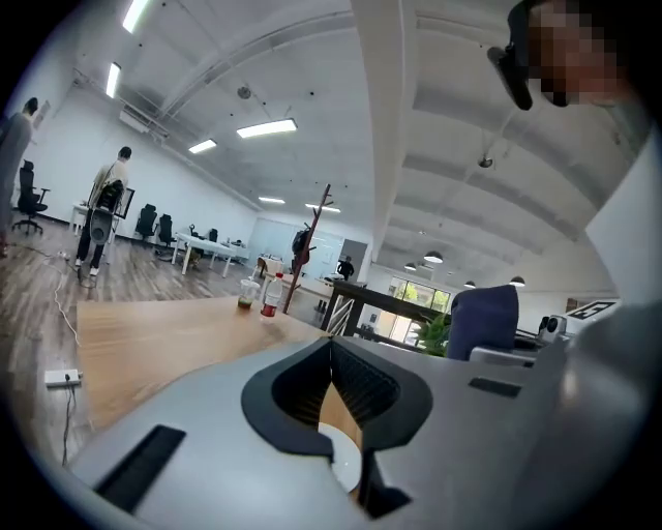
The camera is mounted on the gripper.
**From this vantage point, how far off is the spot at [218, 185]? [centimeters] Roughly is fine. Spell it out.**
Four hundred fifty-one centimetres

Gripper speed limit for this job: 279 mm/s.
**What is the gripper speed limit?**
279 mm/s.

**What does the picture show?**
A fisheye view past a gripper's black fingers shows a wooden table with drinks on it in a large white office with desks, chairs and a few people.

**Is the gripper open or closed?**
The gripper's black fingers look closed, with their tips meeting.

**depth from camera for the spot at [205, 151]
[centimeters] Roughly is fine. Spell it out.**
Three hundred forty-six centimetres

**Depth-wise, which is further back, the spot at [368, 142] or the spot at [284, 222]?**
The spot at [284, 222]

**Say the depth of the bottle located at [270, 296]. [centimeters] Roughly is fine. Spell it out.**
Sixty-one centimetres

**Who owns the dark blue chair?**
Can't tell from the photo.

